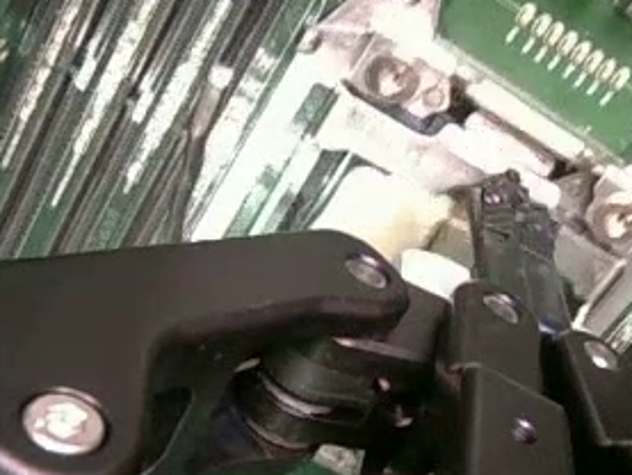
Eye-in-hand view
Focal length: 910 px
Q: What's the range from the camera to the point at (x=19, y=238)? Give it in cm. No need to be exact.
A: From the lens, the point at (x=19, y=238) is about 17cm away.
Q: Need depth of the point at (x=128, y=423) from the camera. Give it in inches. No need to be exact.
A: Looking through the camera, the point at (x=128, y=423) is about 3in away.
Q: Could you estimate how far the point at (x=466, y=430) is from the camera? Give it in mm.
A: Along the camera's viewing axis, the point at (x=466, y=430) is 89mm out.
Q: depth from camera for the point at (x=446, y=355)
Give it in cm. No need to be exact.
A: The point at (x=446, y=355) has a depth from the camera of 11cm.
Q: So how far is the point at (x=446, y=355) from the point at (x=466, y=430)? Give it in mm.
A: The 3D distance between the point at (x=446, y=355) and the point at (x=466, y=430) comes to 22mm.
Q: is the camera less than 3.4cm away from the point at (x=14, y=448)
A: No.
